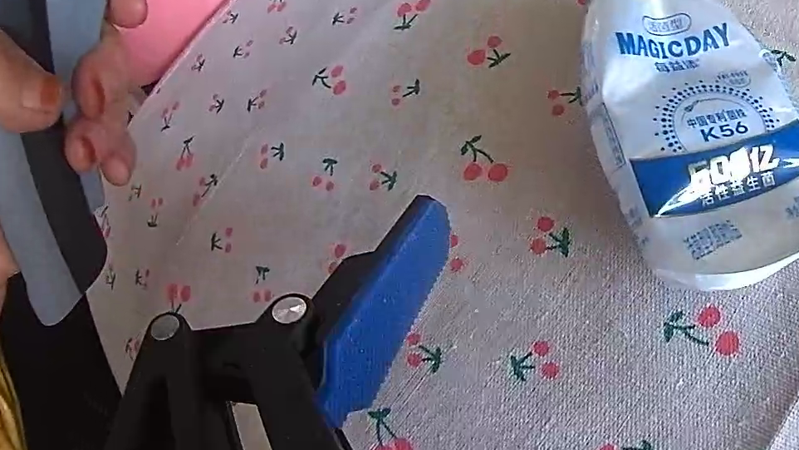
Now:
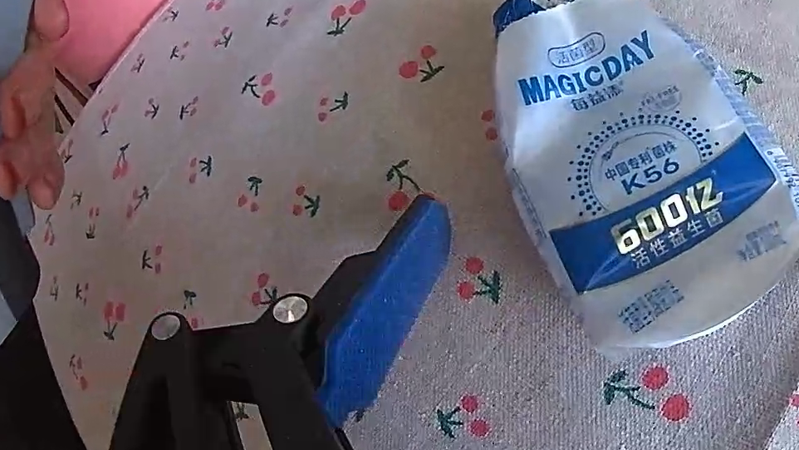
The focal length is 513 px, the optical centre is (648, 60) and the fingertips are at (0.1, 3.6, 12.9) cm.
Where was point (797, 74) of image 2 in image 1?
out of view
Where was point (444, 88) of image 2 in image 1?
[512, 73]
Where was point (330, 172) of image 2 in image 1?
[405, 150]
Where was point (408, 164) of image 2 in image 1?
[481, 139]
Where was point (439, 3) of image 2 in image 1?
out of view
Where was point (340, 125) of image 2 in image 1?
[412, 108]
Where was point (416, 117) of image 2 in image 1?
[486, 99]
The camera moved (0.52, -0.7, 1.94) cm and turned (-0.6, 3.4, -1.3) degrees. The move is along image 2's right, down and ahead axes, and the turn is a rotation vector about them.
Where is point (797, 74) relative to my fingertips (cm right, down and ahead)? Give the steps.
Same point in image 1: out of view, so can't triangulate
Depth by eye: about 14.3 cm
Right of the camera = (x - centre x) * depth / focal length = (797 - 648) * 14.3 / 513 = 4.2 cm
Down from the camera = (y - centre y) * depth / focal length = (74 - 60) * 14.3 / 513 = 0.4 cm
Offset = (right, down, depth) - fingertips = (4.2, 0.4, 14.3) - (0.1, 3.6, 12.9) = (4.1, -3.2, 1.4) cm
Would closing now pinch that exact spot? no
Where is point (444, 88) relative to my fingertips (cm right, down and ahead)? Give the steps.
Same point in image 1: (512, 73)
Lens distortion: too large to triangulate
Depth by eye: about 14.2 cm
Right of the camera: about -6.0 cm
Down from the camera: about 0.8 cm
Offset = (right, down, depth) - fingertips = (-6.0, 0.8, 14.2) - (0.1, 3.6, 12.9) = (-6.1, -2.8, 1.3) cm
Would closing now pinch that exact spot? no
